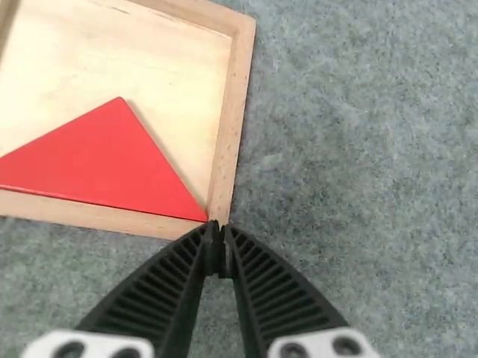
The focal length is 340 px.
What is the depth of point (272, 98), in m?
0.19
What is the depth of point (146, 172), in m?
0.15
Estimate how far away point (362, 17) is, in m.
0.22
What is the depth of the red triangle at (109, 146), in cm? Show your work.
True size ≈ 5.0 cm
Opposite edges: (100, 204), (118, 97)
Apparent size = √((118 - 100)² + (204 - 97)²) = 109 px
Distance = focal length × true size / apparent size = 340 × 5.0 / 109 = 15.6 cm
